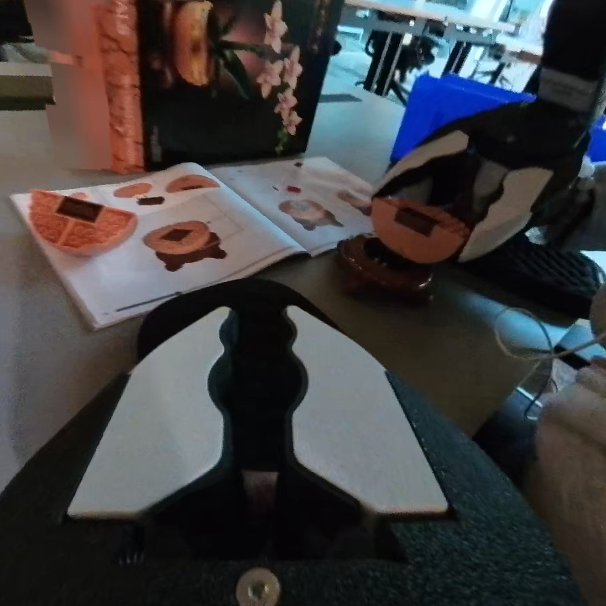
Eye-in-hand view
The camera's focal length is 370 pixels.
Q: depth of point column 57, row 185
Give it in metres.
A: 0.323 metres
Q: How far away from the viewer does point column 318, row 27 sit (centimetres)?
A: 43.0 centimetres
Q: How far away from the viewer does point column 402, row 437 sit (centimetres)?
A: 7.7 centimetres
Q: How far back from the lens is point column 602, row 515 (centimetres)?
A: 17.6 centimetres
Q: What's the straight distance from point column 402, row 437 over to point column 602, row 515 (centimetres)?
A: 16.5 centimetres
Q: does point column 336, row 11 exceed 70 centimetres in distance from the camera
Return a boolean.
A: false
